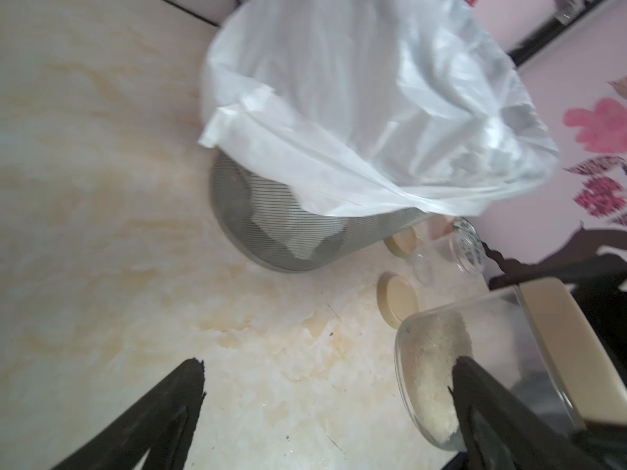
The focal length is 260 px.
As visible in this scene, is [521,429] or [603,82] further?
[603,82]

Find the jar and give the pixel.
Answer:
(496, 325)

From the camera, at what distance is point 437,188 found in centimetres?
14.3

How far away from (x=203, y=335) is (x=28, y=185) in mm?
197

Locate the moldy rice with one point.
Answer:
[434,366]

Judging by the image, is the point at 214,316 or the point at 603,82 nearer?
the point at 214,316

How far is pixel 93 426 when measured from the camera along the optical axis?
213mm

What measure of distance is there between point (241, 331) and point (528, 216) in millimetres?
785

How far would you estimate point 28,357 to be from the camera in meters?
0.207

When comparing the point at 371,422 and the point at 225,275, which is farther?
the point at 371,422

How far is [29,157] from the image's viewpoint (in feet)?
0.808

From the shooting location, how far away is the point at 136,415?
0.068 m

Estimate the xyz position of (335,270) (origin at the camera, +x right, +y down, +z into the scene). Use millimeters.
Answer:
(34, 50, 395)

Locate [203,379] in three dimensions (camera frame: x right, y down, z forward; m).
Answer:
(-0.038, 0.047, 0.095)

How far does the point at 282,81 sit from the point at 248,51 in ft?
0.107

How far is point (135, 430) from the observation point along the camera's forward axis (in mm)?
64

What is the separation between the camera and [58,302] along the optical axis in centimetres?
22.5

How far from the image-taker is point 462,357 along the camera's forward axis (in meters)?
0.087

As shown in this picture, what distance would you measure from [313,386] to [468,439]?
26.2cm
